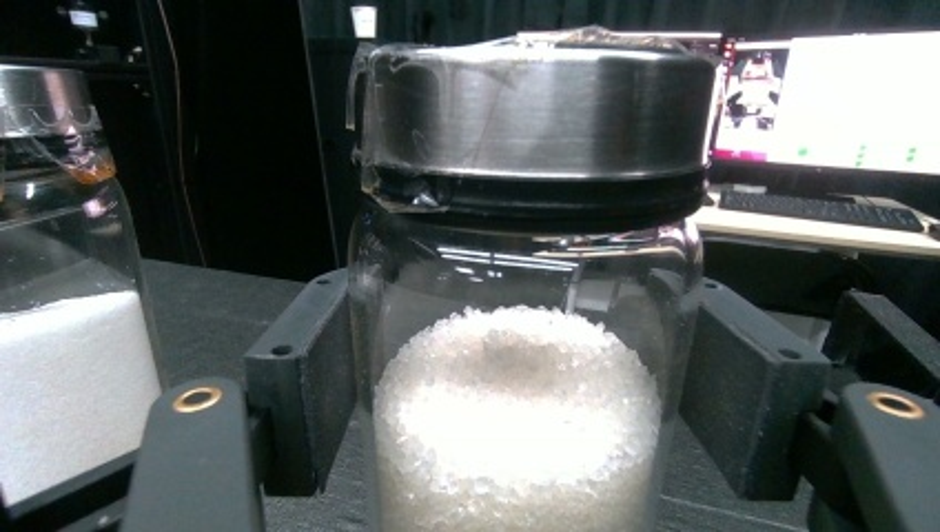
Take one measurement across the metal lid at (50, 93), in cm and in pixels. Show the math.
Physical size ≈ 1.4 cm
Edge pixels: (50, 69), (50, 134)
Apparent size = 134 − 69 = 65 px
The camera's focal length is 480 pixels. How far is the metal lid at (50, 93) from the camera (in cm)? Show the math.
Depth = focal length × physical size ÷ apparent size = 480 × 1.4 ÷ 65 = 10.3 cm
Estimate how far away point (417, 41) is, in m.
2.097
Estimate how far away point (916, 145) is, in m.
1.392
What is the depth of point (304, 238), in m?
1.240
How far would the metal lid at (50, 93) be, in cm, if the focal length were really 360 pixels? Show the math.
Depth = focal length × physical size ÷ apparent size = 360 × 1.4 ÷ 65 = 7.8 cm
